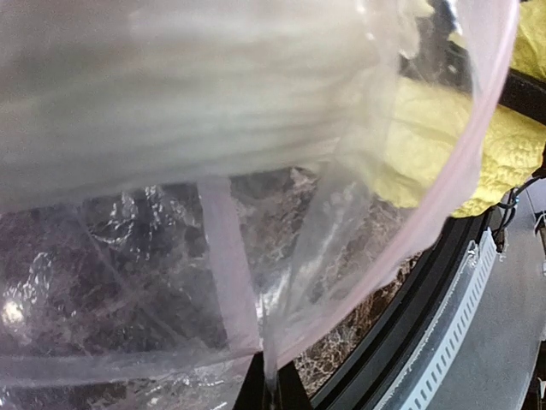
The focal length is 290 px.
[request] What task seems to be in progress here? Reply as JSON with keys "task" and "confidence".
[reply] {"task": "handling a clear plastic bag or pouch with pinkish edging", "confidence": "medium"}
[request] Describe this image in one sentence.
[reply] A close-up wrist-camera view of clear plastic with pale pink edging over a dark marbled surface, with something whitish across the top, crinkled yellow material at the right, and a grey panel with a slotted strip at the lower right.
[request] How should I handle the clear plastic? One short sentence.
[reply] Pinch it gently by its pinkish edging and move slowly, since the thin film is floppy and could snag.
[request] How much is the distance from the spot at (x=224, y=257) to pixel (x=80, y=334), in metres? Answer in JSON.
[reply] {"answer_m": 0.087}
